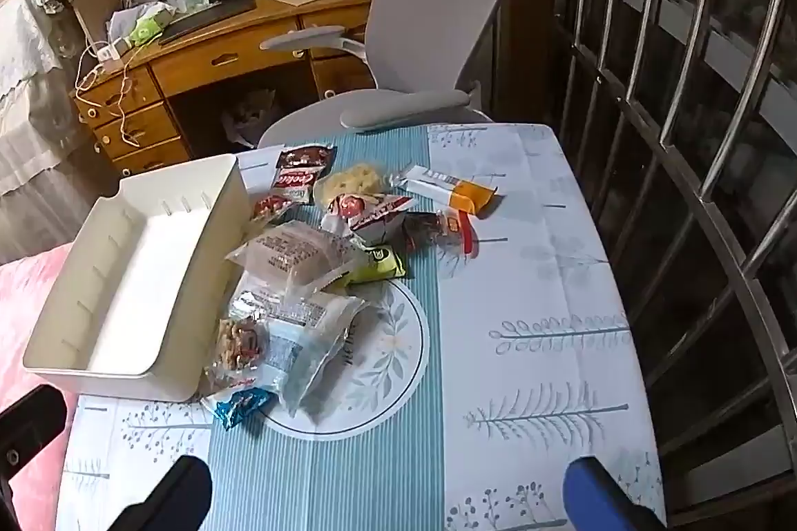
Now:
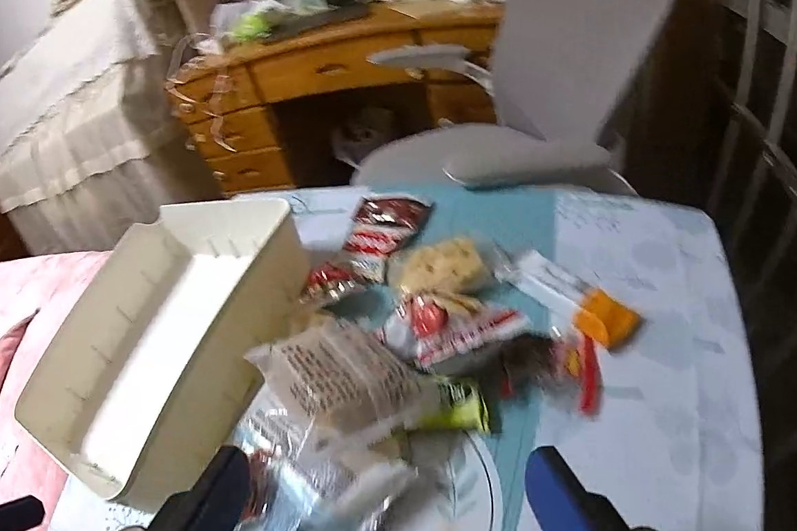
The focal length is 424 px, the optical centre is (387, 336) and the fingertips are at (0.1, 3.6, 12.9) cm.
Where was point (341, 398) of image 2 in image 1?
[307, 256]
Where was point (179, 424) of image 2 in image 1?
[184, 317]
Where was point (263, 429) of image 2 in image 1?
[249, 301]
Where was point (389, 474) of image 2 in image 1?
[346, 302]
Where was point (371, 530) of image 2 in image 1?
[341, 346]
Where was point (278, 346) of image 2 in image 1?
[253, 241]
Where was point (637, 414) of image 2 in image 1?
[506, 252]
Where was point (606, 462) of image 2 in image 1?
[492, 282]
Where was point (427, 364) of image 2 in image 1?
[356, 234]
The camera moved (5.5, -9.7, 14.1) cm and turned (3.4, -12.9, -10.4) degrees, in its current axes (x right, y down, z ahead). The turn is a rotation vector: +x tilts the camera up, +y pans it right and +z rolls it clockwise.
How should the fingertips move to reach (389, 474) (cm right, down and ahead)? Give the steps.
Match in image 1: (346, 302)
Lens distortion: small
Without the rotation = (346, 302) rotated by (-3.4, 12.9, 10.4) degrees = (446, 329)
Disparity in y = 329 − 474 = -145 px
Pixels from centre = 329 − 336 = -7 px
Depth = (focal length × move down − pixels from centre × move ahead) / disparity = (424 × (-9.7) − (-7) × 14.1) / (-145) = (-4112.8 − (-98.7)) / (-145) = -4014.1 / (-145) = 27.7 cm
Right of the camera ≈ 0.1 cm
Down from the camera ≈ 9.3 cm
Offset = (right, down, depth) − fingertips = (0.1, 9.3, 27.7) − (0.1, 3.6, 12.9) = (0.0, 5.7, 14.8) cm
If I closed now, would that point be between the fingertips? no
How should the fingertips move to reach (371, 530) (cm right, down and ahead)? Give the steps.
Match in image 1: (341, 346)
Lens distortion: too large to triangulate
Depth by eye ≈ 27.1 cm
Right of the camera ≈ -1.1 cm
Down from the camera ≈ 13.4 cm
Offset = (right, down, depth) − fingertips = (-1.1, 13.4, 27.1) − (0.1, 3.6, 12.9) = (-1.2, 9.8, 14.2) cm
If I closed now, would that point be between the fingertips? no
